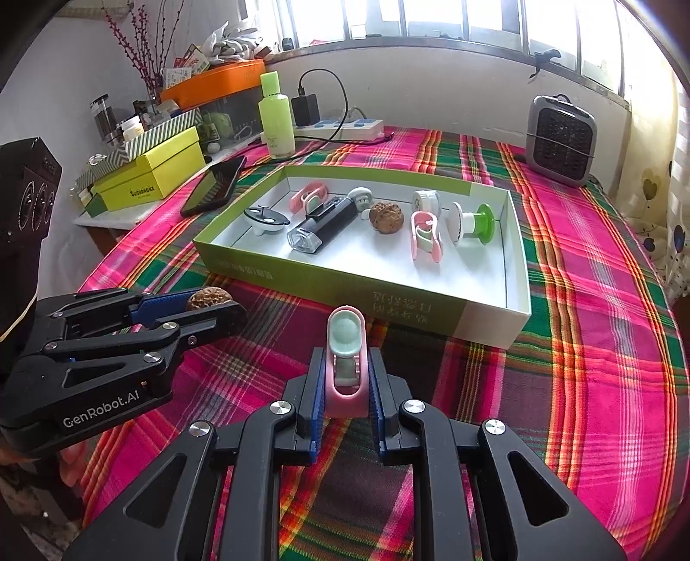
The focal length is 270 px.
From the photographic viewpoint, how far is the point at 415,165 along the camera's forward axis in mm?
310

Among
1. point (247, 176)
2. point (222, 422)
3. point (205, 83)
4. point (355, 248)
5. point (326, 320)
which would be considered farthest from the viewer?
point (205, 83)

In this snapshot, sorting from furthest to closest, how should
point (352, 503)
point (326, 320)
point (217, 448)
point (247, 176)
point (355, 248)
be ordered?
1. point (247, 176)
2. point (355, 248)
3. point (326, 320)
4. point (352, 503)
5. point (217, 448)

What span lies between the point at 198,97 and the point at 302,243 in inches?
22.19

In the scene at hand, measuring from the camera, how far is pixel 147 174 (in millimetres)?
350

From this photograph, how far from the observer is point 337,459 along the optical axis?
0.112m

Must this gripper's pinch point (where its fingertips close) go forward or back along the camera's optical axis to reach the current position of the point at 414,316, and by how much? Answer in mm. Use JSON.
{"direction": "forward", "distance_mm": 19}

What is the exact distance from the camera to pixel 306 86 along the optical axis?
0.539m

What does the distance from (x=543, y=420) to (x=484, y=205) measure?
166mm

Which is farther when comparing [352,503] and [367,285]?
[367,285]

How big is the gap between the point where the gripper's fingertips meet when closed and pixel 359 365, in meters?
0.023

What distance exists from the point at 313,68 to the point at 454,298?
69.0cm

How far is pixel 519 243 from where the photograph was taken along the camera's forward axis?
5.94 inches

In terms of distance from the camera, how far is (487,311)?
123 millimetres

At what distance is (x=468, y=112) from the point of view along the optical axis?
45.6cm

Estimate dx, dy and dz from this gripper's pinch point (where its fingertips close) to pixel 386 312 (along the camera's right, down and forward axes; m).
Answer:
(0.025, -0.023, 0.028)

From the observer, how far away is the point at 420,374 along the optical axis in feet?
0.457

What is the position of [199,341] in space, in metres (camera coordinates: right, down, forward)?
(-0.068, 0.025, 0.112)

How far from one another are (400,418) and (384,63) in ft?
2.219

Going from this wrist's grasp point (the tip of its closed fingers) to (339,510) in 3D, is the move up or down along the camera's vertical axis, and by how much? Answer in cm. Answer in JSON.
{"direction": "down", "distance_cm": 6.8}

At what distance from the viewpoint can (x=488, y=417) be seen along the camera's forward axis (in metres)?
0.115

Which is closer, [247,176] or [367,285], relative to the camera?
[367,285]

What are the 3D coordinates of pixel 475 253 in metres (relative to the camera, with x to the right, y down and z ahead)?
(0.108, -0.030, 0.196)

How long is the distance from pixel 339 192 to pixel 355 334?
0.203m

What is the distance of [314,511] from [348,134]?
1.665ft

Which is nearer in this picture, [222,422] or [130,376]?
[130,376]

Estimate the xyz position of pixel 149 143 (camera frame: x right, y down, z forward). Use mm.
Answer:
(-359, -272, 339)
